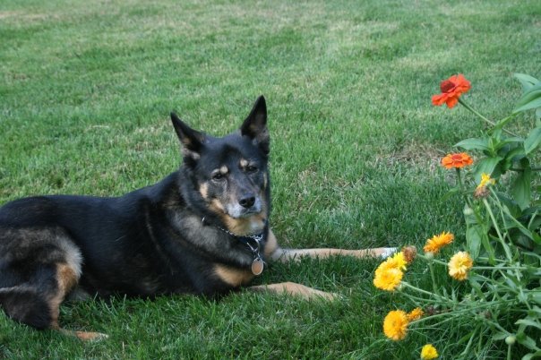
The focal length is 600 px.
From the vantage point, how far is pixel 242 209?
11.9 feet

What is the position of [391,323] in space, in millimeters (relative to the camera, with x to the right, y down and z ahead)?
(469, 555, 2311)

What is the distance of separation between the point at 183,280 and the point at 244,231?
0.50 metres

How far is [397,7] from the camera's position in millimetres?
12094

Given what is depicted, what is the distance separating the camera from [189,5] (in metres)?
14.5

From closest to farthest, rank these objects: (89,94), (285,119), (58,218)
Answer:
(58,218)
(285,119)
(89,94)

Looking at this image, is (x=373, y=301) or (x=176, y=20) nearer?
(x=373, y=301)

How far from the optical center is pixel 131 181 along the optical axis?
5.29 meters

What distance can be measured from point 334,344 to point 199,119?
13.4 ft

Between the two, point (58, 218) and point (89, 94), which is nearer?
point (58, 218)

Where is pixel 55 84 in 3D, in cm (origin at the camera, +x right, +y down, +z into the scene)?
(-311, -138, 865)

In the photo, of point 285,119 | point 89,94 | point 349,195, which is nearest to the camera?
point 349,195

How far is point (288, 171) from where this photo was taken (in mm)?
5211

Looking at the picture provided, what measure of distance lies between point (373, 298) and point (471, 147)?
3.33 feet

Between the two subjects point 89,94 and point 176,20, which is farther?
point 176,20

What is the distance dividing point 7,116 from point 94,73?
2222 mm

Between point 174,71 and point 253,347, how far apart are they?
6637 millimetres

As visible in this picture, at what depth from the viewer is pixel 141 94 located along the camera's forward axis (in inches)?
313

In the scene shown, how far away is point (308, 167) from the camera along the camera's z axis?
5.27 m

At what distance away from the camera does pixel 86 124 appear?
6.85 meters

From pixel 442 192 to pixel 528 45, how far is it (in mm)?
5261

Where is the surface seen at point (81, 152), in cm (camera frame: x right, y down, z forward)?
(-189, -27, 599)

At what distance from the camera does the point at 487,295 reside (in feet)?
8.14
